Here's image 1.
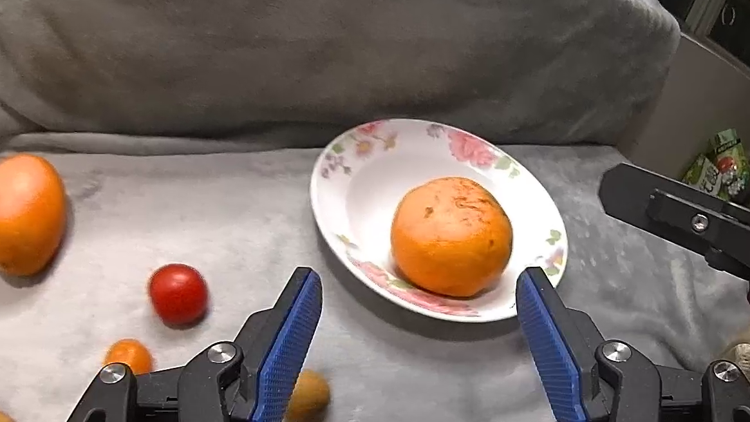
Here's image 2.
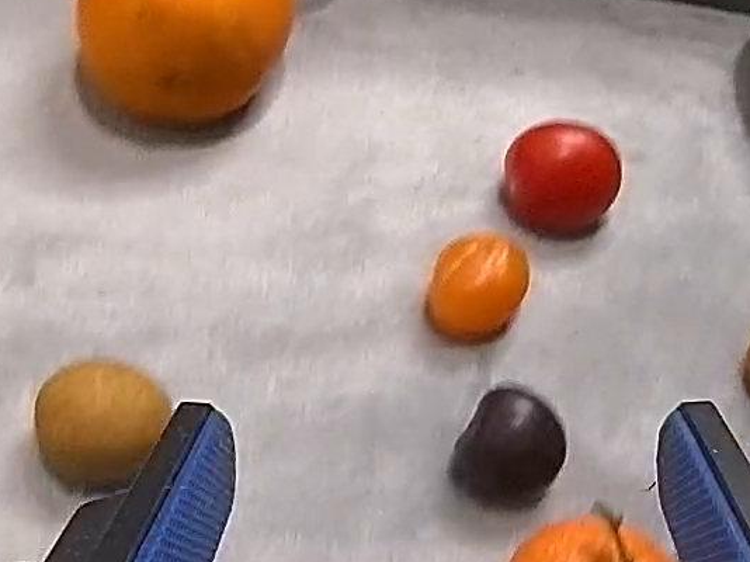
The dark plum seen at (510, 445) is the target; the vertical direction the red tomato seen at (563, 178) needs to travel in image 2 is down.
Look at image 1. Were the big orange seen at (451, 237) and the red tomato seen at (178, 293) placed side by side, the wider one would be the big orange.
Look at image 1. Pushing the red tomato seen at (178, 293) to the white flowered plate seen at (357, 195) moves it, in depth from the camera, farther
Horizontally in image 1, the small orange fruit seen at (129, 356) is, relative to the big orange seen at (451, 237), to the left.
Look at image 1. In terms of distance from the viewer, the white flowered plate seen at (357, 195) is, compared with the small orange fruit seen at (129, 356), farther.
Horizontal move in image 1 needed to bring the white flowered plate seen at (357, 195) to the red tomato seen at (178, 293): left.
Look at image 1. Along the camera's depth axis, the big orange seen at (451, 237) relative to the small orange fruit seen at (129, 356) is farther.
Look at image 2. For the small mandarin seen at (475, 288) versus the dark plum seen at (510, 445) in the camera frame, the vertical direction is up.
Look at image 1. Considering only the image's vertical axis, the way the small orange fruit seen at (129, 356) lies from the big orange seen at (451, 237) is down.
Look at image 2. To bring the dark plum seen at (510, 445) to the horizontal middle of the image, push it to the left.
